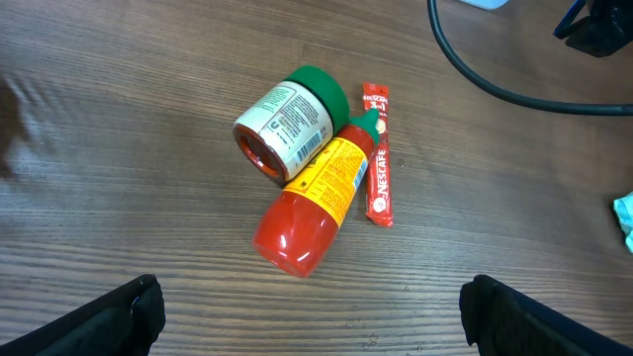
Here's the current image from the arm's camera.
**Question:** Is distance camera to point column 587, row 277 smaller than 30 cm? Write 1 for yes and 0 for no.
**Answer:** 0

**Question:** How far is it from point column 470, row 158 over to point column 136, row 128? Tell me briefly.
**Answer:** approx 36.2 cm

**Question:** Determine whether point column 572, row 323 is positioned at a distance of less than 3 cm from the camera. Write 1 for yes and 0 for no.
**Answer:** 0

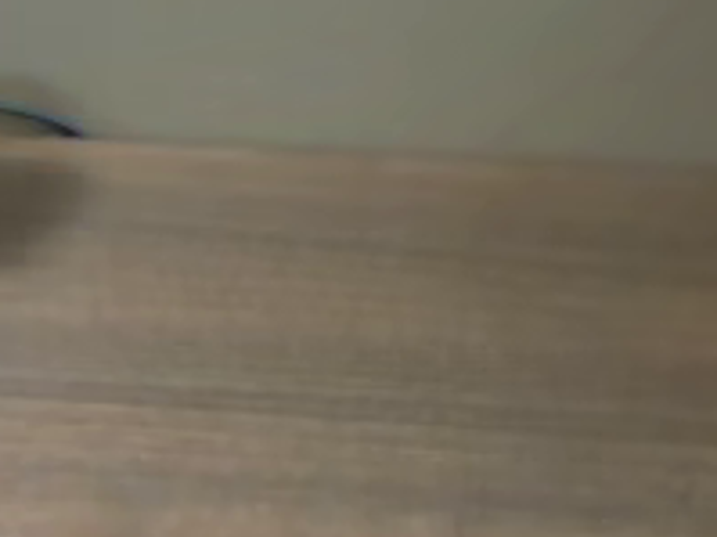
**Question:** Is distance camera to point column 84, row 163 smaller than 99 cm? Write 1 for yes and 0 for no.
**Answer:** 1

**Question:** How far is it from point column 250, row 412 over to point column 336, row 517? Tell me briefly.
**Answer:** approx 6.1 cm

**Question:** Determine whether point column 336, row 517 is positioned at a distance of less than 20 cm from the camera. Write 1 for yes and 0 for no.
**Answer:** 0

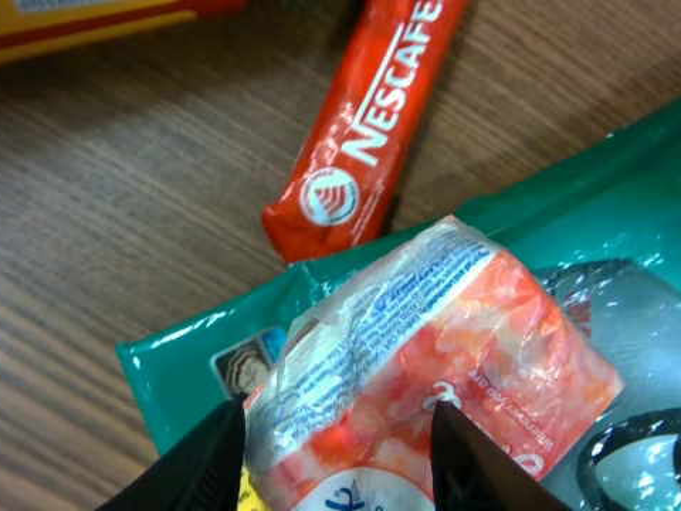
**Question:** Is distance camera to point column 273, row 406 smaller than 21 cm? Write 1 for yes and 0 for no.
**Answer:** 1

**Question:** How far is it from point column 102, row 287 over to point column 609, row 117? Tell me briefly.
**Answer:** approx 15.4 cm

**Question:** Determine whether point column 437, row 358 is positioned at a distance of less than 20 cm from the camera. Write 1 for yes and 0 for no.
**Answer:** 1

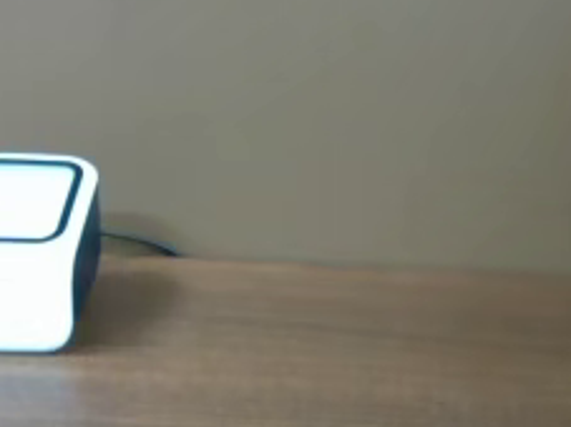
**Question:** Is distance camera to point column 406, row 76 smaller than 30 cm? Write 1 for yes and 0 for no.
**Answer:** 0

**Question:** How far is it from point column 406, row 99 over to point column 350, row 154? Tell me briefly.
**Answer:** approx 5.7 cm

**Question:** Determine whether point column 44, row 141 is positioned at a distance of less than 50 cm from the camera. Write 1 for yes and 0 for no.
**Answer:** 0

